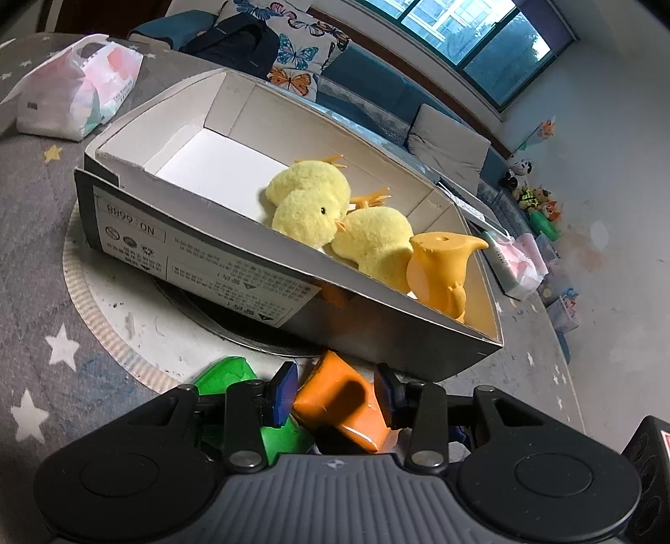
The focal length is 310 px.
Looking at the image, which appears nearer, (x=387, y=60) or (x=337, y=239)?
(x=337, y=239)

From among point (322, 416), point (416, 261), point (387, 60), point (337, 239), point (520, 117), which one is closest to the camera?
point (322, 416)

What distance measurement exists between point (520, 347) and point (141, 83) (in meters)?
0.602

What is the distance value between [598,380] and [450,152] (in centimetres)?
172.4

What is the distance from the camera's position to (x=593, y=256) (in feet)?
5.019

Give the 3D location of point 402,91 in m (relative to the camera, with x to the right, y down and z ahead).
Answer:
(0.388, -1.208, 1.527)

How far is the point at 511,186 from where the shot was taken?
2020 mm

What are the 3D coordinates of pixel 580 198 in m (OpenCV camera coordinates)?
(1.730, -0.688, 1.634)

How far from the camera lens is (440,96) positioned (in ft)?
6.067

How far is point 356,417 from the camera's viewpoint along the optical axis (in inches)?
6.05

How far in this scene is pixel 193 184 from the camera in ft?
0.693

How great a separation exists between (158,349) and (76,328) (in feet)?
0.159

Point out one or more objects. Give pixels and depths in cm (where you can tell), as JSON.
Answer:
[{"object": "pale orange toy", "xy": [444, 264], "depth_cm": 19.3}, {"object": "green toy", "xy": [226, 373], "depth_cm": 13.8}, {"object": "cardboard box", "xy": [201, 247], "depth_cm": 12.4}, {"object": "fluffy yellow chick", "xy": [310, 209], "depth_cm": 20.1}, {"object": "white plastic bag", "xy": [80, 88]}, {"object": "round mat", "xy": [105, 310], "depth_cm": 13.4}]

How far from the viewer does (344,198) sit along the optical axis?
22.4 centimetres

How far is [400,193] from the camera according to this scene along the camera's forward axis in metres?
0.312

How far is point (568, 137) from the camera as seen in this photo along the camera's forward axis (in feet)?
5.566

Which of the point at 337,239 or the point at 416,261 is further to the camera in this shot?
the point at 337,239

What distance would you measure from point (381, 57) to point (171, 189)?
6.980 feet
